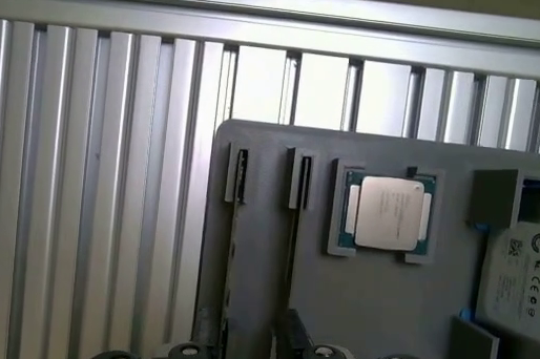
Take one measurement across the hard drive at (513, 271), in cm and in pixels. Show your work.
Actual size ≈ 5.9 cm
Opposite edges: (513, 226), (513, 334)
Size in the image = 334 − 226 = 108 px
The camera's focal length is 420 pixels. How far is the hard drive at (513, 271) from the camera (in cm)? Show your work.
Distance from the camera = focal length × actual size ÷ size in the image = 420 × 5.9 ÷ 108 = 22.9 cm
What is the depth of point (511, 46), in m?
0.261
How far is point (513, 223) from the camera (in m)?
0.219
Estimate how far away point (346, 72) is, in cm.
26.0
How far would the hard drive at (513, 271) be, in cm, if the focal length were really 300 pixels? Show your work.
Distance from the camera = focal length × actual size ÷ size in the image = 300 × 5.9 ÷ 108 = 16.4 cm
